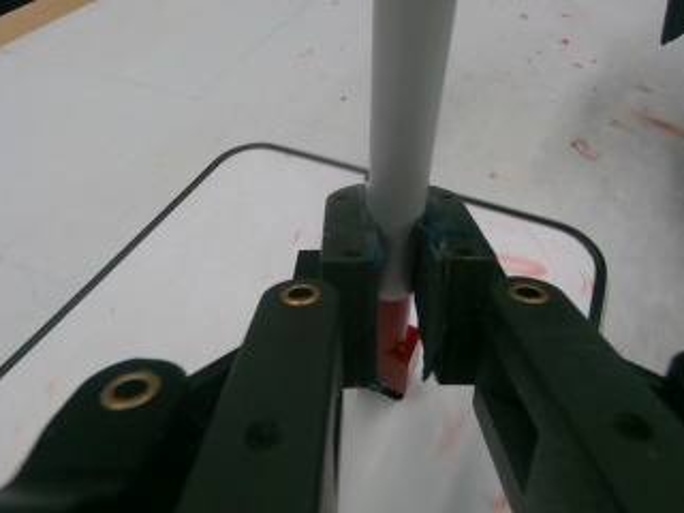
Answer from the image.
Distance of the red-tipped marker @ 405,140 from the lens? [mm] Roughly is fine. Reply in plain English.

Approximately 84 mm.

What is the distance between the camera and the point at 311,407? [mm] Roughly is fine. Reply in plain English.

It's roughly 55 mm from the lens.

The point at 20,242 and the point at 670,413: which one is nearer to the camera? Reply in plain English.

The point at 670,413 is in front.

Camera-to-point at 219,174 range? [mm] Roughly is fine. Reply in plain English.

Approximately 199 mm.

From the camera's point of view, is the point at 110,313 or the point at 330,150 farther away? Reply in plain English.

Farther: the point at 330,150

Can you tell how far the point at 201,242 is from the camera? [mm] Roughly is fine. Reply in plain English.

That's 174 mm.

